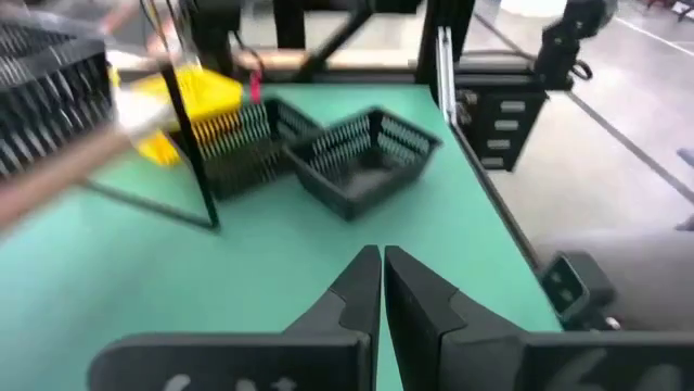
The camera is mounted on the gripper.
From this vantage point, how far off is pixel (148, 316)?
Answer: 29.9 centimetres
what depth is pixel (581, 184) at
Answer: 164.9 centimetres
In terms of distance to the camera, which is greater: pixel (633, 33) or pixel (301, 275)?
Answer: pixel (633, 33)
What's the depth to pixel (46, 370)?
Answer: 26.5 centimetres
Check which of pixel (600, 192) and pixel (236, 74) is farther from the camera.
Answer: pixel (600, 192)
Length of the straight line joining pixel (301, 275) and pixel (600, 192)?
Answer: 174.9 centimetres
